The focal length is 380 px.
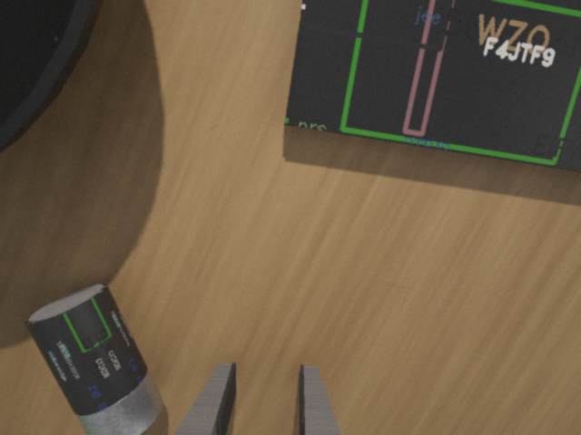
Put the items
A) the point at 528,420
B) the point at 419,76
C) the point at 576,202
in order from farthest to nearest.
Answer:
the point at 528,420 > the point at 576,202 > the point at 419,76

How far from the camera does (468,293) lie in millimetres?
147

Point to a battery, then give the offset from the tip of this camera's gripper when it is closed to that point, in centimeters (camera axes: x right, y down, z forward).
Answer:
(96, 362), offset (-5.3, -1.6, -2.7)

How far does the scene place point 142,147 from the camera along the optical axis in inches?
5.16

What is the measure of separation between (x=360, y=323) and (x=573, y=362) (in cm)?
9.0

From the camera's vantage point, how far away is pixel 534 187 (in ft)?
0.46

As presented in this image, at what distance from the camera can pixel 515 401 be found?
0.520 ft

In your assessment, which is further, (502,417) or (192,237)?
(502,417)

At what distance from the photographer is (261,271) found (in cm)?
14.2

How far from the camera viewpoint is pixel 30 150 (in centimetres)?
13.0

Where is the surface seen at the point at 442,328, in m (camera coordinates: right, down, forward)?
(0.060, 0.044, 0.150)

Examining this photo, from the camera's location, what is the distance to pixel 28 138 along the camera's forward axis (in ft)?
0.42

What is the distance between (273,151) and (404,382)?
10.6cm

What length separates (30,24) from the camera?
0.376 ft

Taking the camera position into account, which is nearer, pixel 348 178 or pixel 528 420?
pixel 348 178

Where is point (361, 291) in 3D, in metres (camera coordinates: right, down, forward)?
(0.027, 0.028, 0.146)

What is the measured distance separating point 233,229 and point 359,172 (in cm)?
5.0
